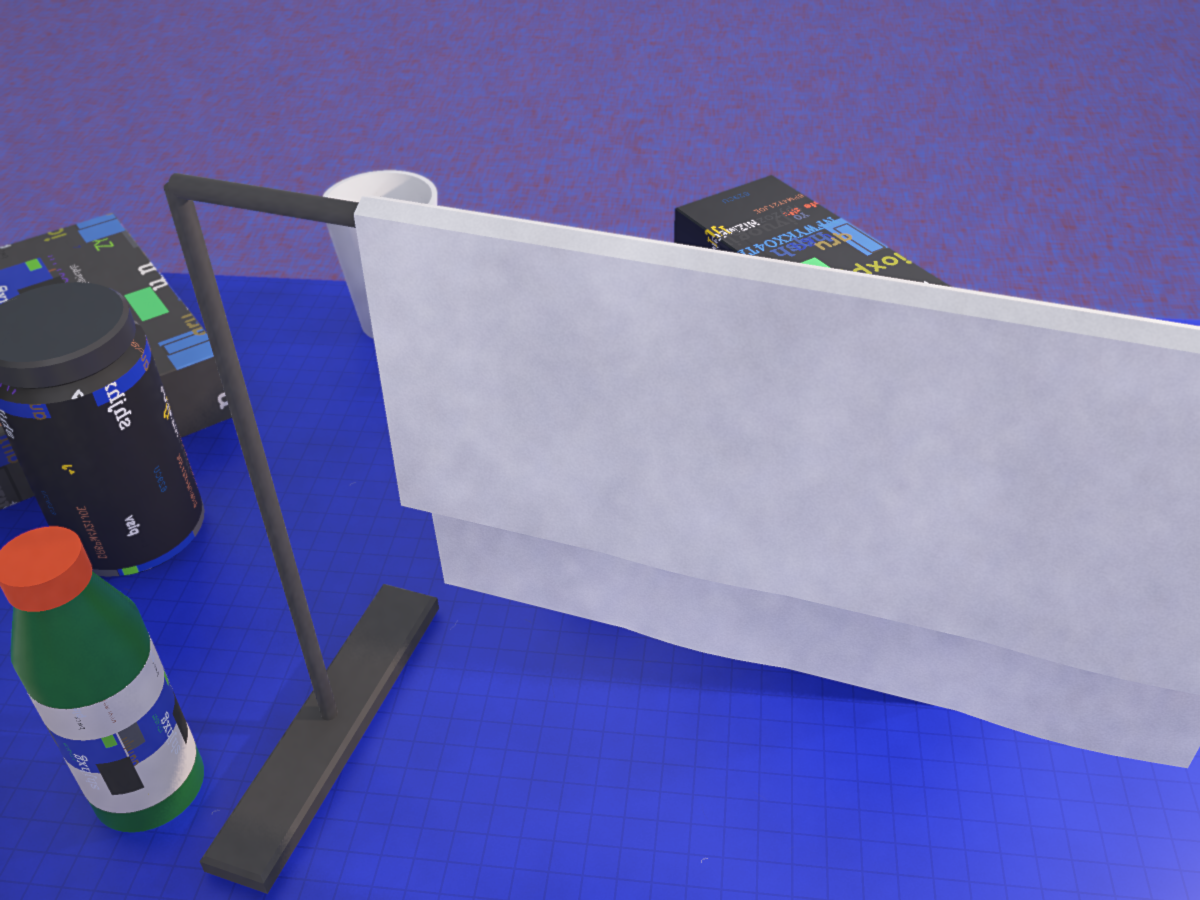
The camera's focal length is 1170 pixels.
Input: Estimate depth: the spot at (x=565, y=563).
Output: 416 mm
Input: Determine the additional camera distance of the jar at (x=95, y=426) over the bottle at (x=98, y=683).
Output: 106 mm
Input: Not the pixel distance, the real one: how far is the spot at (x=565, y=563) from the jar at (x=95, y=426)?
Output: 260 mm
